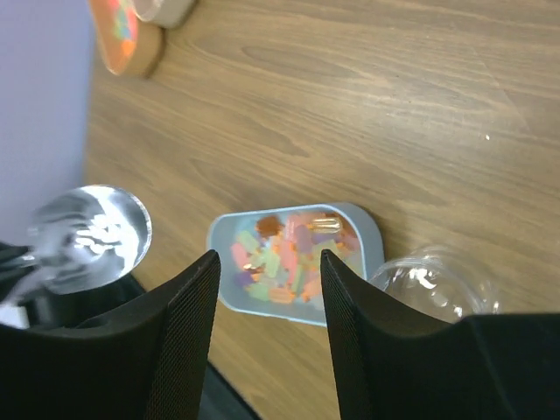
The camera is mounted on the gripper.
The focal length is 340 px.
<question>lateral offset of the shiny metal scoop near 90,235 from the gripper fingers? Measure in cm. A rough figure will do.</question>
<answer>left 9 centimetres</answer>
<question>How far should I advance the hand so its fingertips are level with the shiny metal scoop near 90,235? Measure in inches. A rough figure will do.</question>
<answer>roughly 1 inch</answer>
